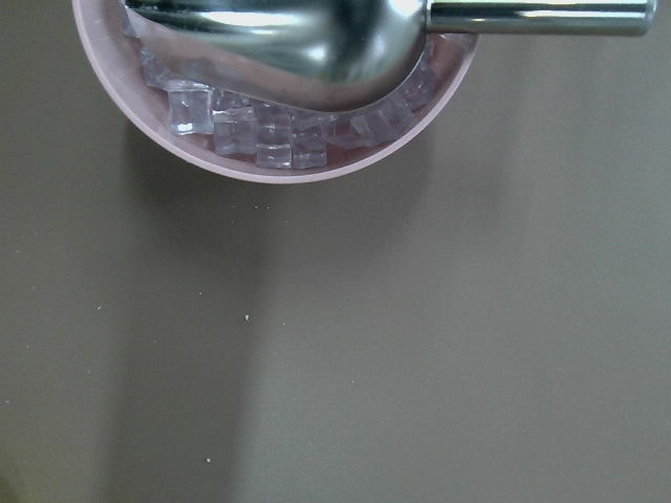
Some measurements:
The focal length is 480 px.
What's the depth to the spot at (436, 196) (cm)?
32.7cm
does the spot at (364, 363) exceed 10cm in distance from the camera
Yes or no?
yes
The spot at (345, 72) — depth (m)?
0.231m
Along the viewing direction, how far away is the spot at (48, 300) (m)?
0.321m
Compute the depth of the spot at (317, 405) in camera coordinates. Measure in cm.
32.5cm
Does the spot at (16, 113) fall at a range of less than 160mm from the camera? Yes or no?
no
